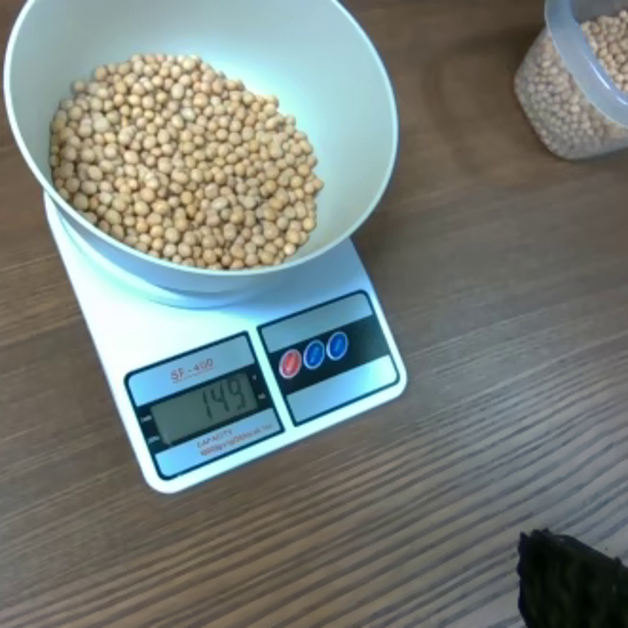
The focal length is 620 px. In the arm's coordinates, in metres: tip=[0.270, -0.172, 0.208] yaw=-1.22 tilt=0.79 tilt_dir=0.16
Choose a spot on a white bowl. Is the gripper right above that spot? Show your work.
White bowl: at (293, 46)
Spot straight below the gripper: (160, 546)
Offset right in the picture ≈ 0.049 m
Offset up in the picture ≈ 0.243 m
Picture right, in the arm's axes = (cos(yaw), sin(yaw)) = (cos(-1.22), sin(-1.22)) = (0.344, -0.939)
Picture up, in the arm's axes = (-sin(yaw), cos(yaw)) = (0.939, 0.344)
Move = offset right · picture right + offset up · picture up = 0.049 · (0.344, -0.939) + 0.243 · (0.939, 0.344) = (0.245, 0.038) m
New position = tip + move = (0.270, -0.172) + (0.245, 0.038) = (0.515, -0.134) m
Distance to move = √(0.245² + 0.038²) = 0.248 m
Lined up (within 0.02 m)? 0.248 ≥ 0.02, so no
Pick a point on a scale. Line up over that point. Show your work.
Scale: at (241, 369)
Spot straight below the gripper: (160, 546)
Offset right in the picture ≈ 0.036 m
Offset up in the picture ≈ 0.086 m
Picture right, in the arm's axes = (cos(yaw), sin(yaw)) = (cos(-1.22), sin(-1.22)) = (0.344, -0.939)
Picture up, in the arm's axes = (-sin(yaw), cos(yaw)) = (0.939, 0.344)
Move = offset right · picture right + offset up · picture up = 0.036 · (0.344, -0.939) + 0.086 · (0.939, 0.344) = (0.093, -0.004) m
New position = tip + move = (0.270, -0.172) + (0.093, -0.004) = (0.363, -0.176) m
Distance to move = √(0.093² + (-0.004)²) = 0.093 m
Lined up before the move (within 0.02 m)? 0.093 ≥ 0.02, so no
